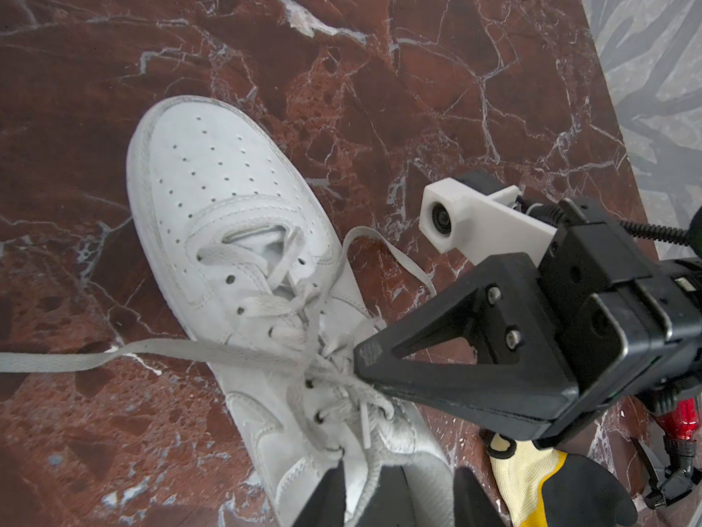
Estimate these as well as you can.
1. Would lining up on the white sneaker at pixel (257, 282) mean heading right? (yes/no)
No
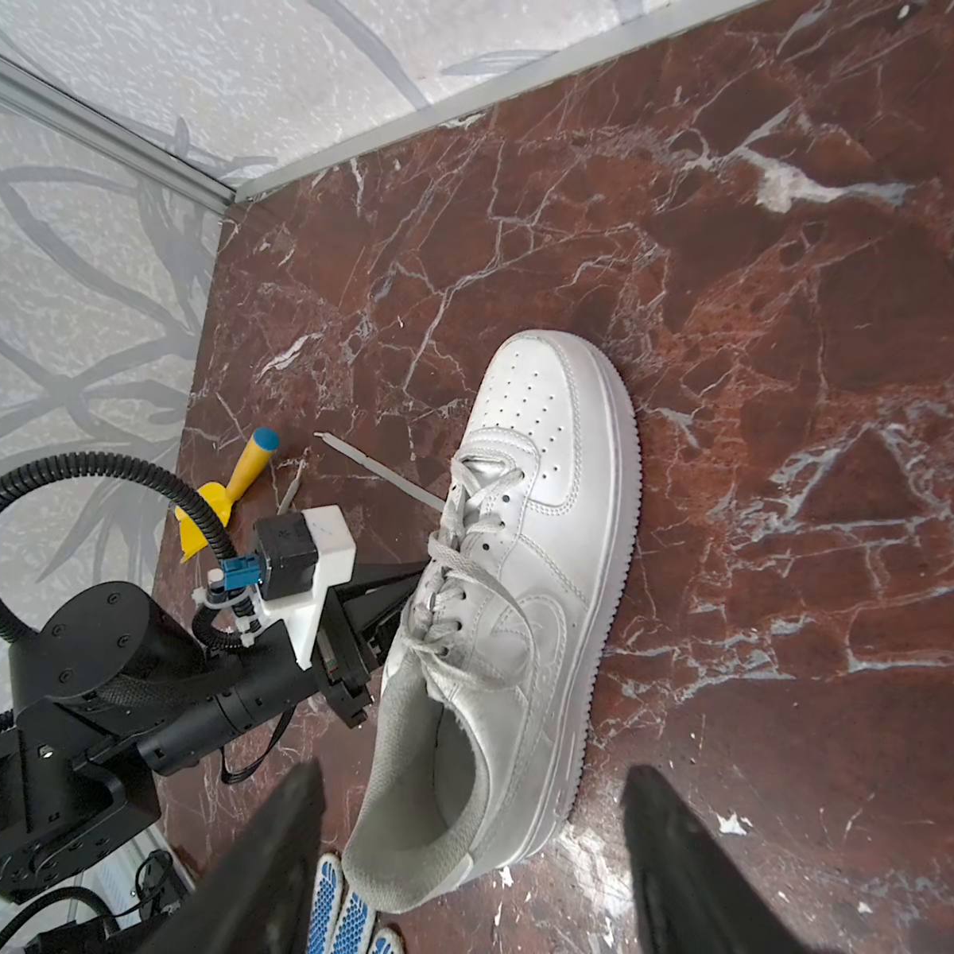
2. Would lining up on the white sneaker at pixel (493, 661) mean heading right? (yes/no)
Yes
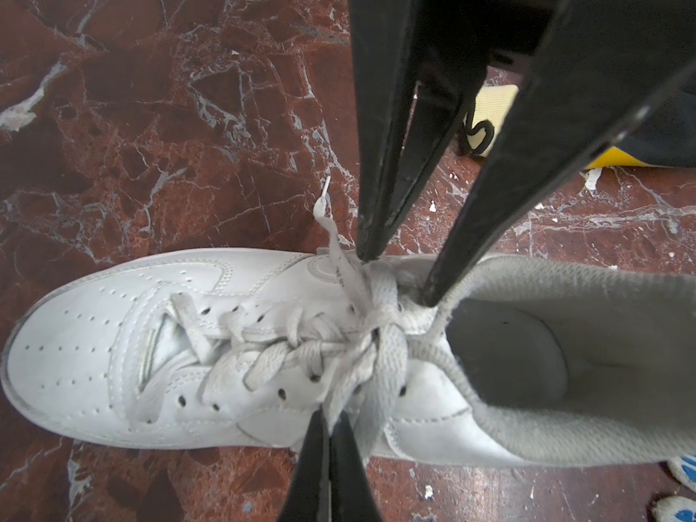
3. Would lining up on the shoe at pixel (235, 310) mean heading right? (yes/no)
No
